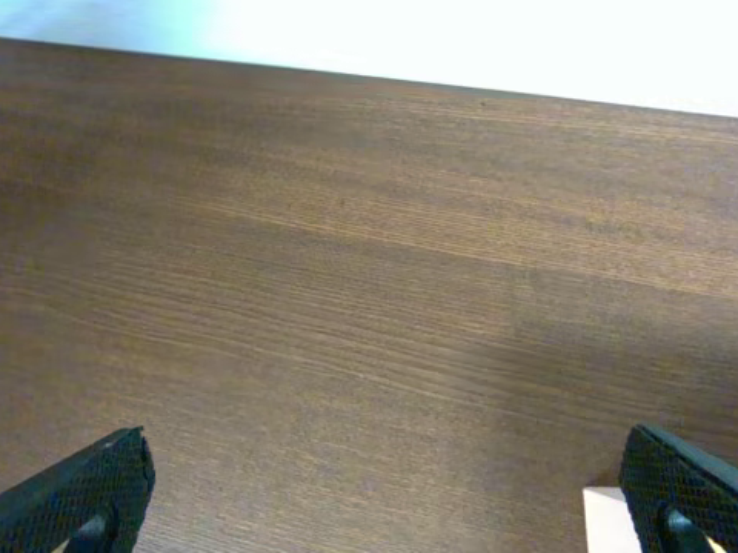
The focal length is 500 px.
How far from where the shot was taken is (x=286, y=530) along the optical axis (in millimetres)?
325

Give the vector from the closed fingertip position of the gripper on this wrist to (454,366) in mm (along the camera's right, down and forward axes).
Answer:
(56, 28, 248)

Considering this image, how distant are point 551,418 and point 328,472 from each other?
0.152m

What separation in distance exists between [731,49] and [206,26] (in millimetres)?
400

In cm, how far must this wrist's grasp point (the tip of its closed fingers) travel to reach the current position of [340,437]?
25.7

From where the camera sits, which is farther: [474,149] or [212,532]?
[474,149]

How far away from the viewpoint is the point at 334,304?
1.215 ft

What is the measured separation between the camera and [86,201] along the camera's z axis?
16.98 inches

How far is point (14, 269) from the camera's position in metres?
0.419

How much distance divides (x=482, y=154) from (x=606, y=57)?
0.365 feet

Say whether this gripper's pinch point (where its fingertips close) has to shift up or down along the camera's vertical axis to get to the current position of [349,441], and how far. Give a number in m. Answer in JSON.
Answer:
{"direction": "down", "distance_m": 0.078}

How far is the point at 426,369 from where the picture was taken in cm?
34.6

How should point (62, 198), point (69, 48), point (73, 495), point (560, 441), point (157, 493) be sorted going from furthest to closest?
point (69, 48) > point (62, 198) > point (157, 493) > point (560, 441) > point (73, 495)

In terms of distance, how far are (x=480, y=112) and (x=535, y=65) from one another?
54mm

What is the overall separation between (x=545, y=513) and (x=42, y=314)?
398 millimetres

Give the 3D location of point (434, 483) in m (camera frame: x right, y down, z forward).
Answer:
(0.043, 0.134, 0.321)

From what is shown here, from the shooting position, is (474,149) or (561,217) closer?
(561,217)

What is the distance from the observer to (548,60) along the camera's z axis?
371mm

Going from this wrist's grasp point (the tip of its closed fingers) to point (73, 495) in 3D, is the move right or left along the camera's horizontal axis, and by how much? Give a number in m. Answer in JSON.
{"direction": "left", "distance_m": 0.047}

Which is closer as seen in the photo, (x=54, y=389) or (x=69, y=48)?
(x=54, y=389)

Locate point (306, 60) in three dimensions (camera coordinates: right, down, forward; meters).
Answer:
(-0.054, -0.188, 0.437)

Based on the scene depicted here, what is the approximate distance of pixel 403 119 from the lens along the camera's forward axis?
414 mm

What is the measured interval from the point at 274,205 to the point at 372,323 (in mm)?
128

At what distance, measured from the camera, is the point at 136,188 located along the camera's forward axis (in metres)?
0.429

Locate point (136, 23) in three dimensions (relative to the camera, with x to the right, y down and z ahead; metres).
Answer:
(-0.204, -0.222, 0.445)

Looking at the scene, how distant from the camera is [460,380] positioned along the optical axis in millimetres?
340

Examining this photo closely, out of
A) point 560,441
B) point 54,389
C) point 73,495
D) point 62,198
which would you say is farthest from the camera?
point 62,198
